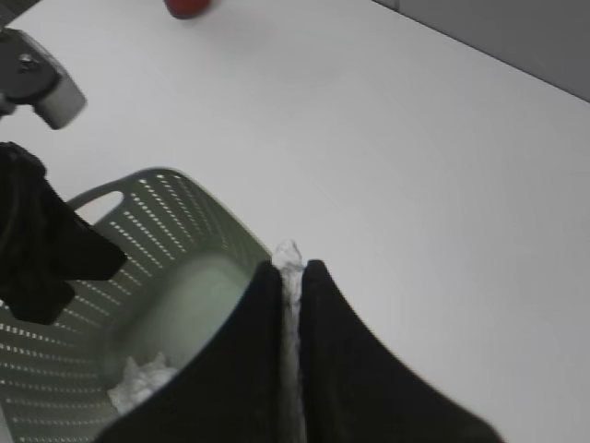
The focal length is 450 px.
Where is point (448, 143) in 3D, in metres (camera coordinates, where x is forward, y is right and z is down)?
(0.398, 0.133, -0.054)

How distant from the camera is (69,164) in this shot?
1.502 ft

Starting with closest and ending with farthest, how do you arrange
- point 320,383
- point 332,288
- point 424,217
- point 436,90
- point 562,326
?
point 320,383, point 332,288, point 562,326, point 424,217, point 436,90

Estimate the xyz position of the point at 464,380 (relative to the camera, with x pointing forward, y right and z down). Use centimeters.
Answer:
(30.9, 11.3, 11.9)

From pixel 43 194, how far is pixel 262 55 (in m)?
0.314

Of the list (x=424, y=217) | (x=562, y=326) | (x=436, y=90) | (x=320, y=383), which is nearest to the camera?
(x=320, y=383)

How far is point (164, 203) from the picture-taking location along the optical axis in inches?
11.56

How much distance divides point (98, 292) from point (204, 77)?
256 millimetres

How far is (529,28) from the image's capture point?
0.387 m

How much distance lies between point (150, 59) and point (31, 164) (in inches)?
12.94

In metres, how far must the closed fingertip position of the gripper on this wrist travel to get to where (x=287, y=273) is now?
0.013

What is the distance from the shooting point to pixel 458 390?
1.007 feet

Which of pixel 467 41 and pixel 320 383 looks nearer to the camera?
pixel 320 383

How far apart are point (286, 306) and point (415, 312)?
0.830ft

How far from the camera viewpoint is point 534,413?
0.294 m

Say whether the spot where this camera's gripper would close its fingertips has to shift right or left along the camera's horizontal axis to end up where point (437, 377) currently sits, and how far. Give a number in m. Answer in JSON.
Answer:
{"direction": "right", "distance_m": 0.098}

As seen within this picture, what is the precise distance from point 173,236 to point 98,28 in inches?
13.79

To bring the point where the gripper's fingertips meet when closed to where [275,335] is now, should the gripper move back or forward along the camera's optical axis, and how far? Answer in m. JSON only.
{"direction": "back", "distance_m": 0.030}

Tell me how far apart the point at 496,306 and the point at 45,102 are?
1.011 ft

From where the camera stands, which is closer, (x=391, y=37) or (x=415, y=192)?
(x=415, y=192)

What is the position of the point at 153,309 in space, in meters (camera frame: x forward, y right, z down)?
(0.366, -0.116, 0.085)

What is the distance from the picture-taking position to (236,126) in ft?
1.459

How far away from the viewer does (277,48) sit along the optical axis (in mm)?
486

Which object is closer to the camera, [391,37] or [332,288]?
[332,288]

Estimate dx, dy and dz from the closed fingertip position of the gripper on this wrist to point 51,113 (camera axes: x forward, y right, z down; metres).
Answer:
(0.085, -0.110, -0.066)

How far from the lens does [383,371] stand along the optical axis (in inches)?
2.83

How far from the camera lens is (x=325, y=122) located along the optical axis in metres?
0.429
